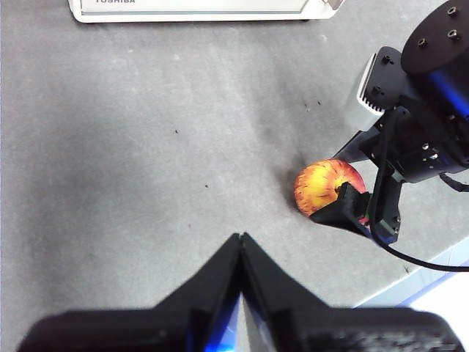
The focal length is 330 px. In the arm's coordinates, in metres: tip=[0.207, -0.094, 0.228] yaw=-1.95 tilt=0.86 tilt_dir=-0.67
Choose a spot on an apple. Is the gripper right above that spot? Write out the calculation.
Apple: pixel (318, 183)
Going straight down, the gripper lands at: (167, 306)
Offset right in the image ≈ 0.140 m
Offset up in the image ≈ 0.121 m
Image right, in the arm's axes = (cos(yaw), sin(yaw)) = (cos(-1.95), sin(-1.95)) = (-0.370, -0.929)
Image up, in the arm's axes = (-sin(yaw), cos(yaw)) = (0.929, -0.370)
Move = offset right × image right + offset up × image up = 0.140 × (-0.370, -0.929) + 0.121 × (0.929, -0.370) = (0.061, -0.175) m
Target = tip + move = (0.207, -0.094) + (0.061, -0.175) = (0.268, -0.269) m
Distance to move = √(0.061² + (-0.175)²) = 0.185 m
Lined up (within 0.02 m)? 0.185 ≥ 0.02, so no
